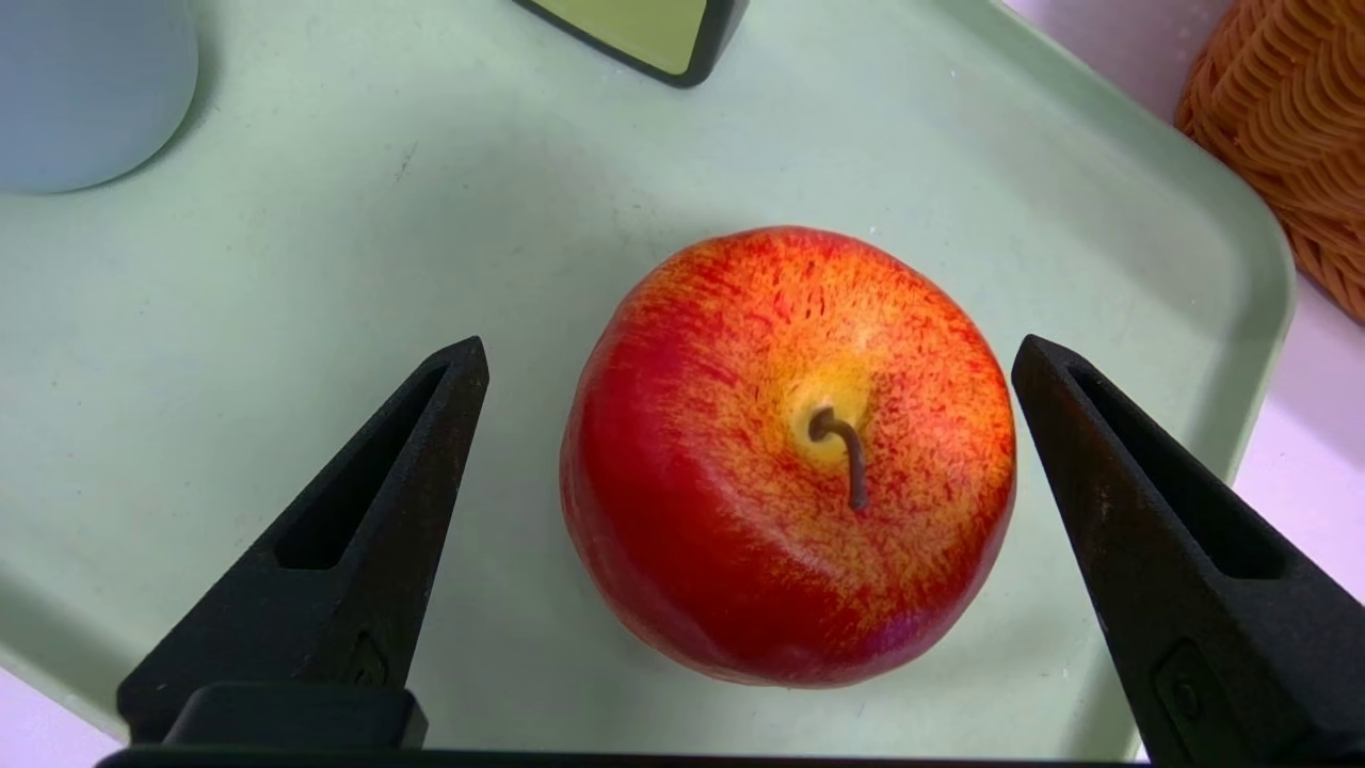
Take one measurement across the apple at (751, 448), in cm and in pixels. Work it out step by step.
Physical size ≈ 6.9 cm
Opposite edges: (575, 393), (1007, 528)
Apparent size = √((1007 − 575)² + (528 − 393)²) = 453 px
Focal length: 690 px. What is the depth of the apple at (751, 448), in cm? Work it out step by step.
Depth = focal length × physical size ÷ apparent size = 690 × 6.9 ÷ 453 = 10.5 cm
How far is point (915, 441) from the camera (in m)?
0.103
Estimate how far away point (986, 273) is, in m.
0.192
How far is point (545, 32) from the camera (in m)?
0.181
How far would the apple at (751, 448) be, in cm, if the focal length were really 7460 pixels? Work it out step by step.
Depth = focal length × physical size ÷ apparent size = 7460 × 6.9 ÷ 453 = 113.6 cm
